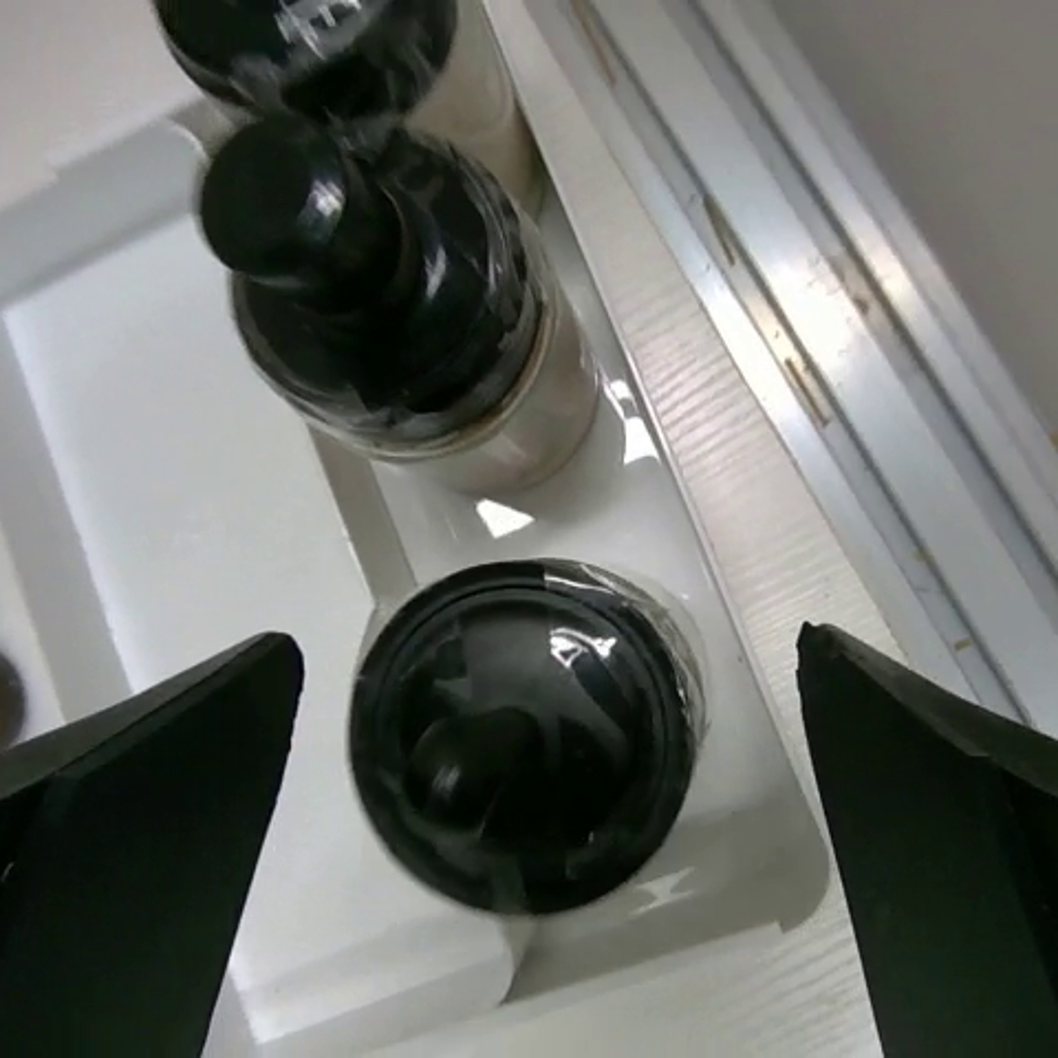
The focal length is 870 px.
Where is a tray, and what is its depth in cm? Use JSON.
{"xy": [164, 516], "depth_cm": 27.5}
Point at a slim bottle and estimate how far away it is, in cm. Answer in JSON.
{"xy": [404, 309], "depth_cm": 15.2}
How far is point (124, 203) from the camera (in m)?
0.27
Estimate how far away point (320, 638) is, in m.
0.27
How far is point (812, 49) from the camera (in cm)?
27.0
